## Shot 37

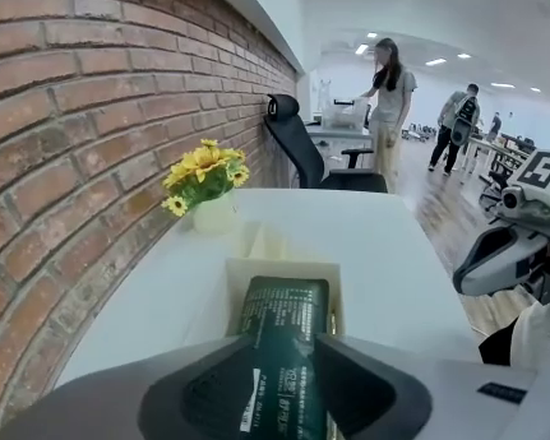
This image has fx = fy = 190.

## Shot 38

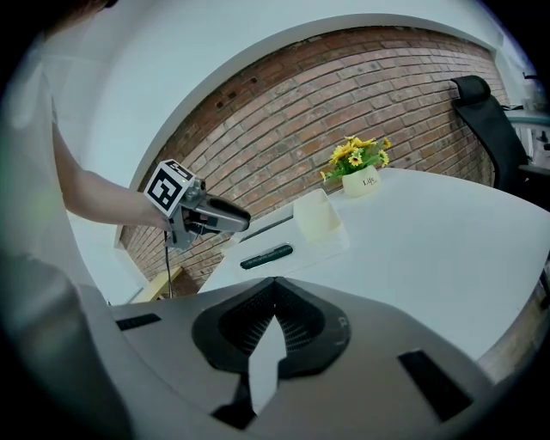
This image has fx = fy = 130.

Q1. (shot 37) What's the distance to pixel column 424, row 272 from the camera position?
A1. about 26.8 cm

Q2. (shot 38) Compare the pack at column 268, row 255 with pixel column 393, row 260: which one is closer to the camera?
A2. pixel column 393, row 260

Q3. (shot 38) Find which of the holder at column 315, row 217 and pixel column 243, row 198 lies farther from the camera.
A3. pixel column 243, row 198

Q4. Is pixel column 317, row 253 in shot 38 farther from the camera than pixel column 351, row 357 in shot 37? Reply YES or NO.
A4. YES

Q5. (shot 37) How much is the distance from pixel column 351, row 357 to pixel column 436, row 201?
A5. about 287.7 cm

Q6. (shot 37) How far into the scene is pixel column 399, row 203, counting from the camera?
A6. about 47.5 cm

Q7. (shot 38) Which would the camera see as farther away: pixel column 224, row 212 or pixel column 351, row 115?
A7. pixel column 351, row 115

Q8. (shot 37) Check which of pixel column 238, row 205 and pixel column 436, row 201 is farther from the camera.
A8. pixel column 436, row 201

